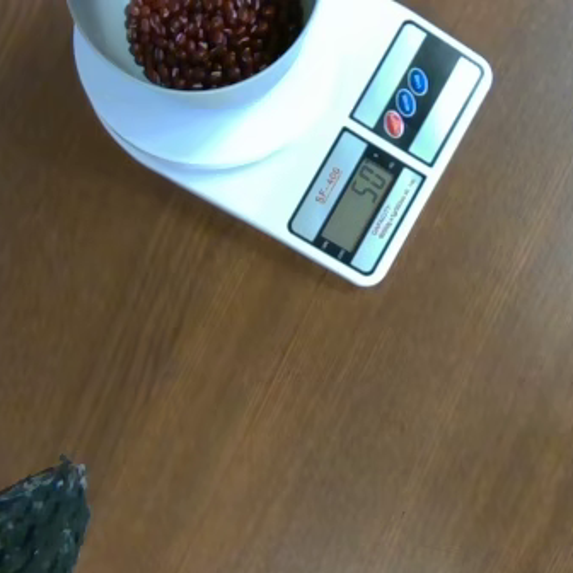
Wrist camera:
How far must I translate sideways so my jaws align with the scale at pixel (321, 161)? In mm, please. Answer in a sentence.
The lateral shift required before the jaws line up with the scale at pixel (321, 161) is 18mm to the left.
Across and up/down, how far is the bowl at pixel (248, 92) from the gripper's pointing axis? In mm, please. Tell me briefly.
Move the gripper 51mm to the left and 48mm up.
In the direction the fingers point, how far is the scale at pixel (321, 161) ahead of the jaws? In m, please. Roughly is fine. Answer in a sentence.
The axial distance from the jaws to the scale at pixel (321, 161) is 0.25m.
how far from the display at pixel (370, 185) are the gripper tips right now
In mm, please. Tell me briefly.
The display at pixel (370, 185) sits 246mm from the gripper's fingertips.
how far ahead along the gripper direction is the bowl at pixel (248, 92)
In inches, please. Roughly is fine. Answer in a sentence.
The bowl at pixel (248, 92) lies ahead of the gripper tips, along the gripper axis, by 8in.
